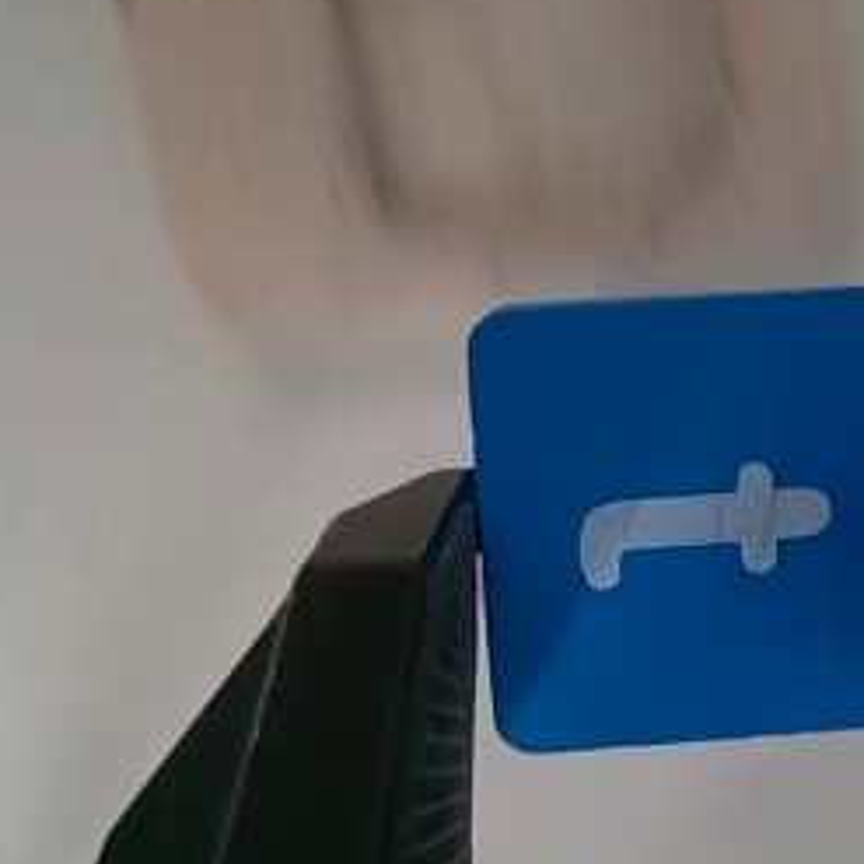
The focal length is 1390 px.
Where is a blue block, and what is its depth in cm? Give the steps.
Position in the image: (701, 533)
Endpoints: (692, 297), (716, 741)
Size in pixels = sqrt((716 - 692)^2 + (741 - 297)^2) = 445 px
Physical size ≈ 3.1 cm
Depth = focal length * physical size / size in pixels = 1390 * 3.1 / 445 = 9.7 cm
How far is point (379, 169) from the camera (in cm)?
12.7
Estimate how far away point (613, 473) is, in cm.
9.6
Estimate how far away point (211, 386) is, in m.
0.13
